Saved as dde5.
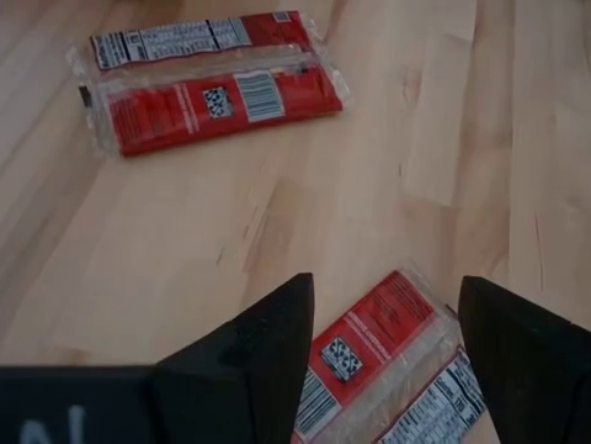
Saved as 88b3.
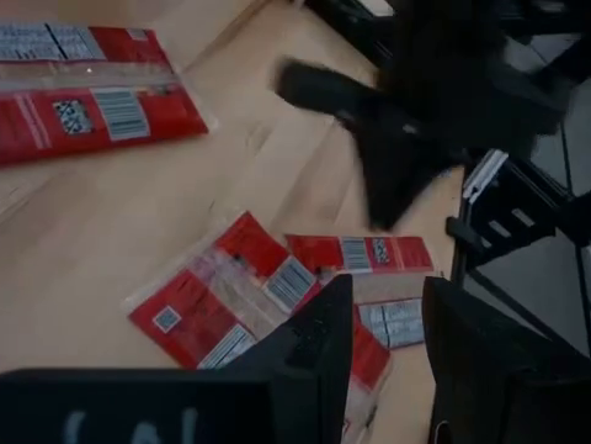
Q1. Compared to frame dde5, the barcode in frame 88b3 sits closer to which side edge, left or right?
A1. left

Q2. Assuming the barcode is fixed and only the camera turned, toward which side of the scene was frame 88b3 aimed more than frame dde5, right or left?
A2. right

